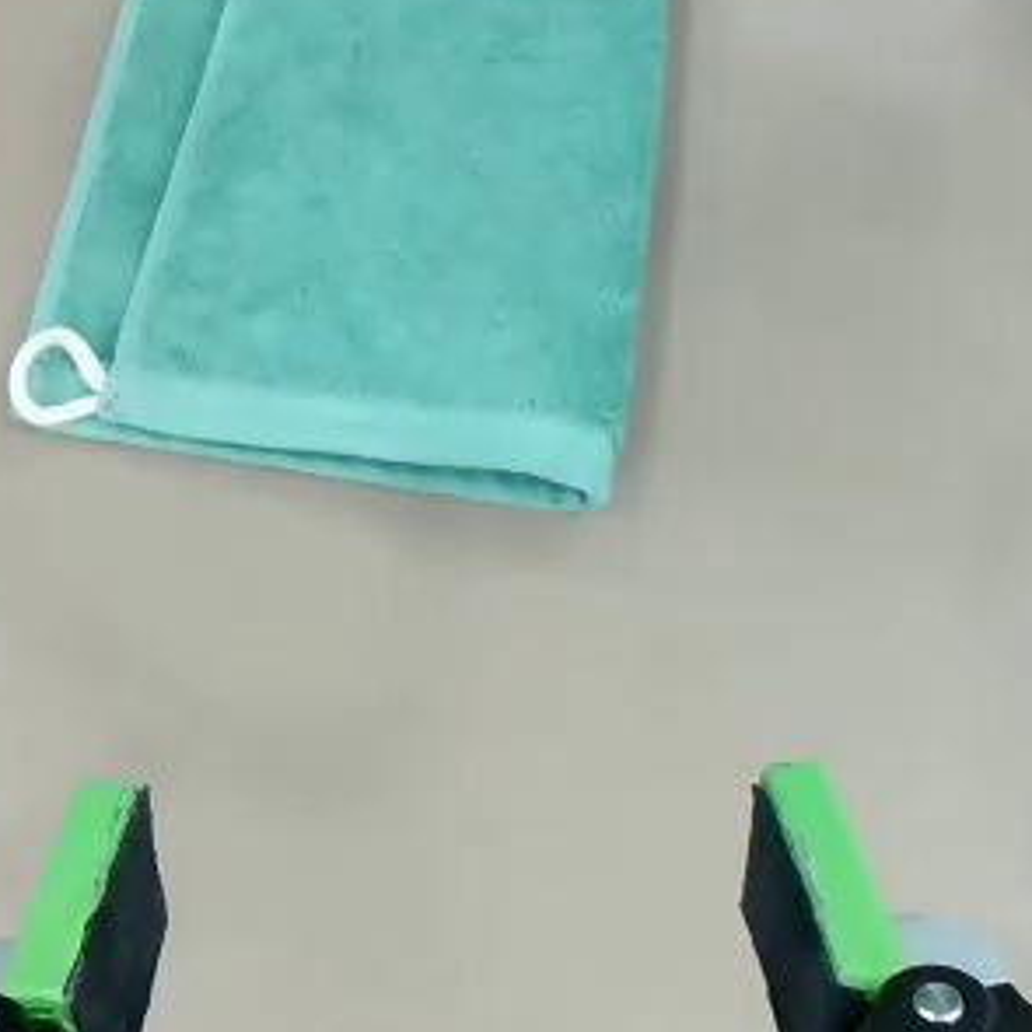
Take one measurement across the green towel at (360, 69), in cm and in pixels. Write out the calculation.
Actual size ≈ 19.0 cm
Endpoints: (117, 31), (656, 117)
Apparent size = √((656 - 117)² + (117 - 31)²) = 546 px
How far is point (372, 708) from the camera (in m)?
0.360
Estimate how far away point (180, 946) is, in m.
0.336
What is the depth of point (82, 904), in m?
0.113
